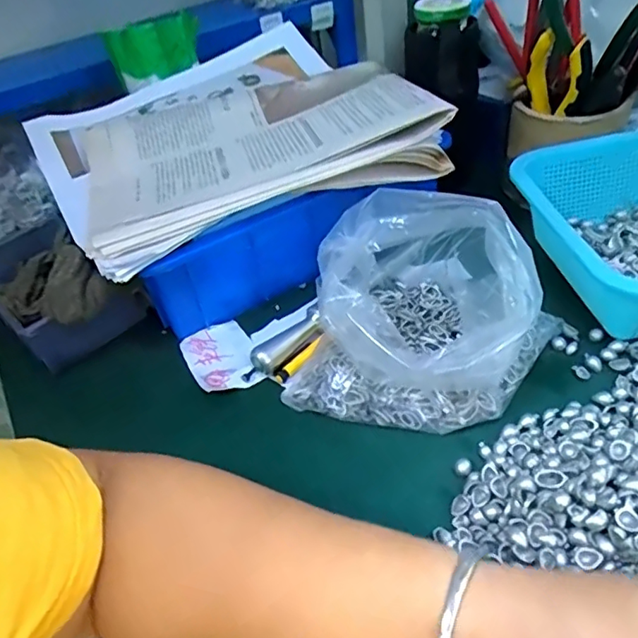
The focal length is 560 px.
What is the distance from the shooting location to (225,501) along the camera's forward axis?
0.260 metres

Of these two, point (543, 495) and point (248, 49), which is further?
point (248, 49)

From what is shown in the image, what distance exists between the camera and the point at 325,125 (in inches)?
17.32

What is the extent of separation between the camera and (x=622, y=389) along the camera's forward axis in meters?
0.364

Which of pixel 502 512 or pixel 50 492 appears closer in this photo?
pixel 50 492

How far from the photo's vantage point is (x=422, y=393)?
14.34 inches

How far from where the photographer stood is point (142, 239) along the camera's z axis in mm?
407

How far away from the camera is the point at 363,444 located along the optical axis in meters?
0.369

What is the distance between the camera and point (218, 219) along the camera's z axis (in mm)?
416

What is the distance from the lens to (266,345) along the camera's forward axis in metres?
0.417

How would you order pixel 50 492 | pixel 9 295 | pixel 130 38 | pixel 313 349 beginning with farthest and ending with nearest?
1. pixel 130 38
2. pixel 9 295
3. pixel 313 349
4. pixel 50 492

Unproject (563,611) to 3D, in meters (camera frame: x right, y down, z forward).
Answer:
(0.080, 0.095, 0.183)

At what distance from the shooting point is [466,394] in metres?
0.362

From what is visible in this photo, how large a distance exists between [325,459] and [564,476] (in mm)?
145

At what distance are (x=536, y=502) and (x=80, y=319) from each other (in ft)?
1.084

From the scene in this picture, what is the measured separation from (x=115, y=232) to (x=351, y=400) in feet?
0.679

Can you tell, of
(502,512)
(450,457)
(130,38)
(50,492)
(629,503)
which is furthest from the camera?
(130,38)

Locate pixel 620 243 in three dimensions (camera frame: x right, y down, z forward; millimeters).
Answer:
(245, -61, 456)

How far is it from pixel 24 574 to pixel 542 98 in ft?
1.585

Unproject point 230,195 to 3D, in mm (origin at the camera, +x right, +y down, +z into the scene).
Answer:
(-65, -91, 415)

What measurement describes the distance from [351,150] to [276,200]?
67 millimetres

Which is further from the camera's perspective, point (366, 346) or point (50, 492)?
point (366, 346)

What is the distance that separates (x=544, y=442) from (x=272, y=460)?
175mm
